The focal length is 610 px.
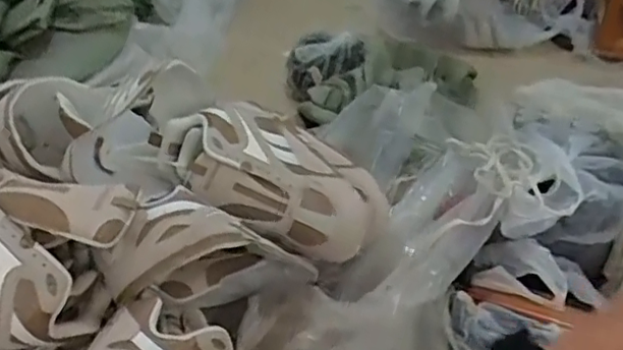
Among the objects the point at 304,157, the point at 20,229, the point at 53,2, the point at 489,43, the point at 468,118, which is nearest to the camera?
the point at 20,229

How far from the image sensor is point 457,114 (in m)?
1.039

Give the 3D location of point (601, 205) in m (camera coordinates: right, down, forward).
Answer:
(0.381, 0.039, 0.809)

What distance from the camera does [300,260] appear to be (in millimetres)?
720

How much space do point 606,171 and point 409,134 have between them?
30.0 cm

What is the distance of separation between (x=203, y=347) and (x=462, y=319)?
0.345 m

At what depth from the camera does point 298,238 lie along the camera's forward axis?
72.5 centimetres

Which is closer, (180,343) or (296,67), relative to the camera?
(180,343)

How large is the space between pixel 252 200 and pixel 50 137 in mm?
305

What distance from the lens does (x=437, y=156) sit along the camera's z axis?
98.3 centimetres

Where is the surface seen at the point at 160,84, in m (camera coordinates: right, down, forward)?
(-0.196, -0.117, 0.795)

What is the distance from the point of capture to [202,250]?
1.924ft

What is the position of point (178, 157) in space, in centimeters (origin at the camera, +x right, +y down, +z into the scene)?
(-16.2, -2.2, 74.8)

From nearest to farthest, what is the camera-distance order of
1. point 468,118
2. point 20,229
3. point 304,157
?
point 20,229, point 304,157, point 468,118

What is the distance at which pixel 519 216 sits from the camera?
0.779m

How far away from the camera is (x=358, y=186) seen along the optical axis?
760 mm

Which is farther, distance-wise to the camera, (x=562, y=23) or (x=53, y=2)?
(x=562, y=23)

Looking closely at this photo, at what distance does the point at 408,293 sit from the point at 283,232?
0.524 feet

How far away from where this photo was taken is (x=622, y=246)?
83.5 centimetres

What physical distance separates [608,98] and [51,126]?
0.843m

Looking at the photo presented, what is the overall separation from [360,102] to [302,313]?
41.4 cm

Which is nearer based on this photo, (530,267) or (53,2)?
(530,267)

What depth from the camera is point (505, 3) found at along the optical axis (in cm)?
156.2
